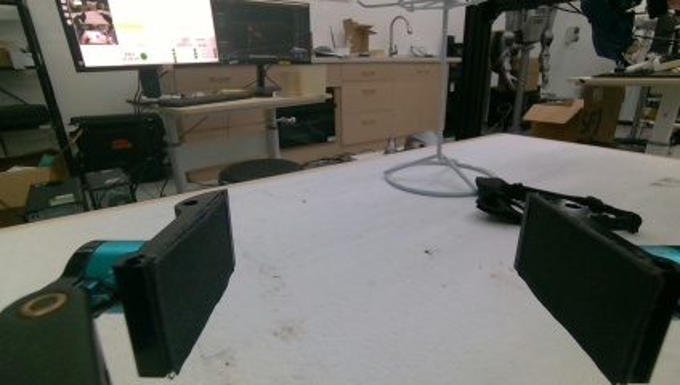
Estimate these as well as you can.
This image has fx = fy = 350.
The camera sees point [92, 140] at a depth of 226.2cm.
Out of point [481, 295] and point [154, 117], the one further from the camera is point [154, 117].
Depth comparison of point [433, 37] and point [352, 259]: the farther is point [433, 37].
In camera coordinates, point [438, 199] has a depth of 37.2cm.
